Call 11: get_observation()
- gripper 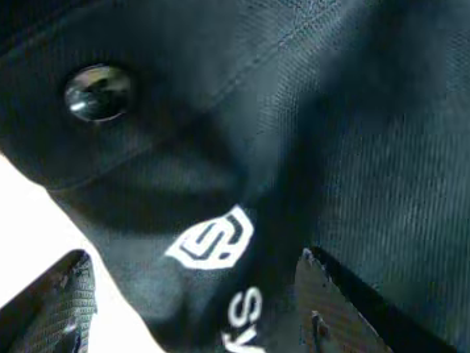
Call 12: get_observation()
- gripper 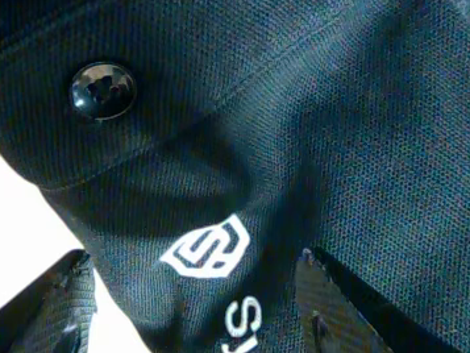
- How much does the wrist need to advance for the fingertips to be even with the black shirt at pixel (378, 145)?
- 1.9 cm
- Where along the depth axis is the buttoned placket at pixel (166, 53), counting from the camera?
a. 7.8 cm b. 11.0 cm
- a
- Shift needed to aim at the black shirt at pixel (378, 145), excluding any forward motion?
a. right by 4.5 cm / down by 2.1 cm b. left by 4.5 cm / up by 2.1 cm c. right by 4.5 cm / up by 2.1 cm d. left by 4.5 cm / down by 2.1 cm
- c
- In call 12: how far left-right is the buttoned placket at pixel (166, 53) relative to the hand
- left by 0.5 cm
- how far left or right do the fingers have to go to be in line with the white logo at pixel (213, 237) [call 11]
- right by 0.5 cm
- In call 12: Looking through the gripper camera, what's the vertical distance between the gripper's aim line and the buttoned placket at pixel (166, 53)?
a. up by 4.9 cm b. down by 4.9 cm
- a
